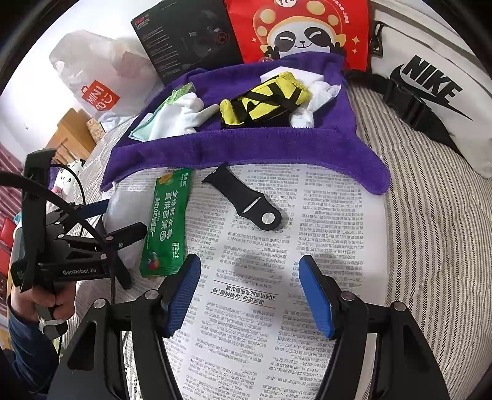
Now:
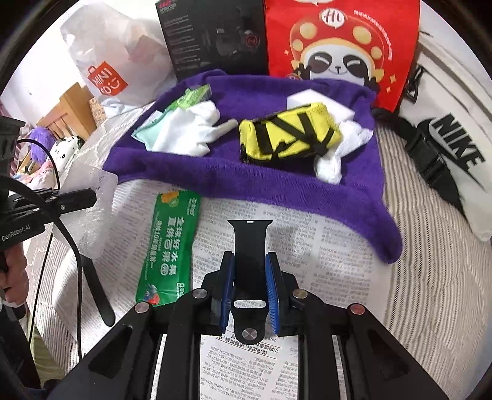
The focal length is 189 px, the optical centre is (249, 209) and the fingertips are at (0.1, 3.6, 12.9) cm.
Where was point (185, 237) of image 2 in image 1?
[179, 204]
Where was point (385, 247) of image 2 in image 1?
[370, 179]
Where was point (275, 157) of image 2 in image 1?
[249, 119]
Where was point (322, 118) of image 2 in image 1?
[288, 81]
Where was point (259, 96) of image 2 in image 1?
[238, 83]
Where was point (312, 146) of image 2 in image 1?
[282, 104]
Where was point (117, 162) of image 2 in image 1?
[119, 160]
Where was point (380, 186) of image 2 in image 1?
[352, 125]
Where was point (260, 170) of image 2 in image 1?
[238, 132]
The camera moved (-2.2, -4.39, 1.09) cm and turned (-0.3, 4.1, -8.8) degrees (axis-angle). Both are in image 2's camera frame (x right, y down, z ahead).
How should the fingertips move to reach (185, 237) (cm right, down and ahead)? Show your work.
Match in image 1: (179, 204)
Lens distortion: small
With the camera's turn undone = (179, 204) rotated by (0.3, -4.1, 8.8) degrees = (165, 191)
Disparity in y = 191 - 237 = -46 px
Pixels from centre = 191 - 209 = -18 px
Depth = (focal length * move down - pixels from centre * move ahead) / disparity = (189 * (-4.39) - (-18) * 1.09) / (-46) = (-829.71 - (-19.62)) / (-46) = -810.09 / (-46) = 17.6 cm
Right of the camera ≈ -6.3 cm
Down from the camera ≈ 2.8 cm
Offset = (right, down, depth) - fingertips = (-6.3, 2.8, 17.6) - (0.1, 3.6, 12.9) = (-6.4, -0.8, 4.7) cm
Would the fingertips close on that exact spot? no
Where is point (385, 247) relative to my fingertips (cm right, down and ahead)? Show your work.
Match in image 1: (370, 179)
Lens distortion: too large to triangulate
Estimated depth ≈ 13.0 cm
Right of the camera ≈ 11.6 cm
Down from the camera ≈ 3.3 cm
Offset = (right, down, depth) - fingertips = (11.6, 3.3, 13.0) - (0.1, 3.6, 12.9) = (11.5, -0.3, 0.1) cm
Would the fingertips close on that exact spot? no
